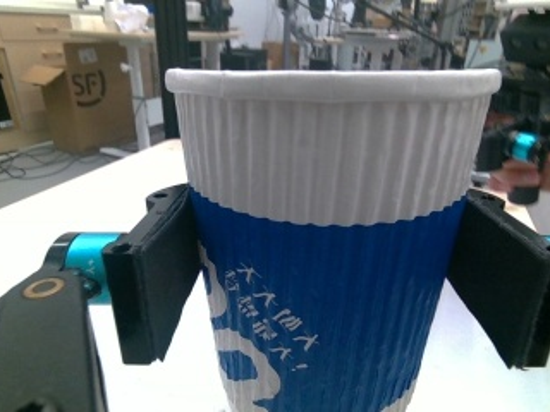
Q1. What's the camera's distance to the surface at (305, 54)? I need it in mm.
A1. approximately 5018 mm

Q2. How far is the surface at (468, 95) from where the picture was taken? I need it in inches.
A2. approximately 2.5 in

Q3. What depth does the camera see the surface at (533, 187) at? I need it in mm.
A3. approximately 292 mm

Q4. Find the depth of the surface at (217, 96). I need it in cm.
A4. approximately 6.7 cm

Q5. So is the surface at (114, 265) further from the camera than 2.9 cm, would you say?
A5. yes

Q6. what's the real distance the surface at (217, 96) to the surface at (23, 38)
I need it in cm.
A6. approximately 296.6 cm

